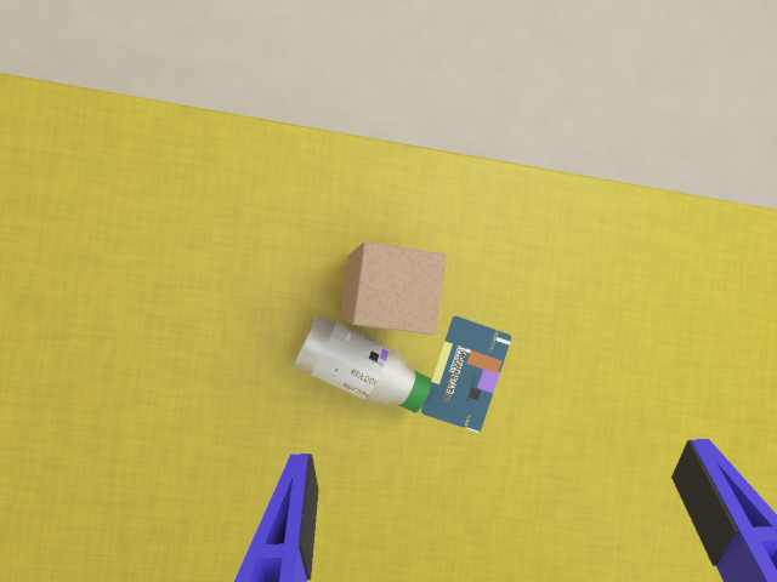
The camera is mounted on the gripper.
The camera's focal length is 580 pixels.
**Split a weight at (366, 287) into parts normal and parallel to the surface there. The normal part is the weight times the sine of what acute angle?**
88°

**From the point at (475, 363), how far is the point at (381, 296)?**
16.8 centimeters

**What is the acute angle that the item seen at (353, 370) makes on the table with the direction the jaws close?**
28°

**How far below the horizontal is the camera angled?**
82°

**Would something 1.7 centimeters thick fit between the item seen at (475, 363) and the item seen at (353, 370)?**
nope

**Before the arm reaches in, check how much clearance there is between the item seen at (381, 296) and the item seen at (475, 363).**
3.9 centimeters

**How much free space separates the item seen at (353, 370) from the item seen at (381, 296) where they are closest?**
0.5 centimeters

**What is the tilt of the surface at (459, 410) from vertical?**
90°

